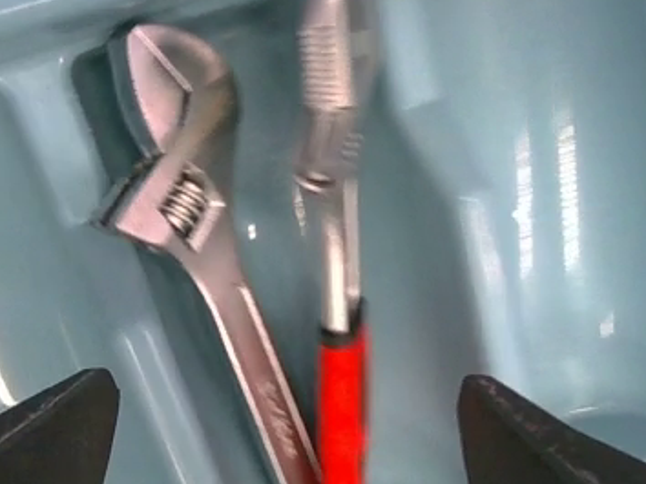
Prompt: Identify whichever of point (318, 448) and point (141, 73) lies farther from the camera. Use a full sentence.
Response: Between point (318, 448) and point (141, 73), the more distant from the lens is point (318, 448).

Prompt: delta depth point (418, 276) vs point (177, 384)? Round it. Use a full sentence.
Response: The difference in camera distance, point (418, 276) minus point (177, 384), is 6 centimetres.

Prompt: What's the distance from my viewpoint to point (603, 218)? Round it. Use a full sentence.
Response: Point (603, 218) is at a depth of 33 centimetres.

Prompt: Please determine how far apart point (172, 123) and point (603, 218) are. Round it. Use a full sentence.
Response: Going straight from point (172, 123) to point (603, 218) covers 21 centimetres.

